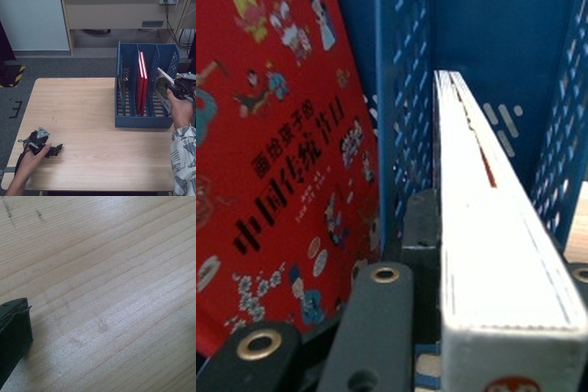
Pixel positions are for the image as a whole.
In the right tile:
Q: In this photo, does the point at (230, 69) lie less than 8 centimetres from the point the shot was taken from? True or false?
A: false
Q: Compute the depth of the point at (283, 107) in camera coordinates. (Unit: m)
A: 0.167 metres
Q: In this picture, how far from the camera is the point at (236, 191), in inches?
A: 5.7 inches
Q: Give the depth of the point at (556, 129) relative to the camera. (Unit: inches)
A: 7.7 inches
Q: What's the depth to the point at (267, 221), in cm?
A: 16.1 centimetres
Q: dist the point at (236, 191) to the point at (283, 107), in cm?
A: 4.7 centimetres
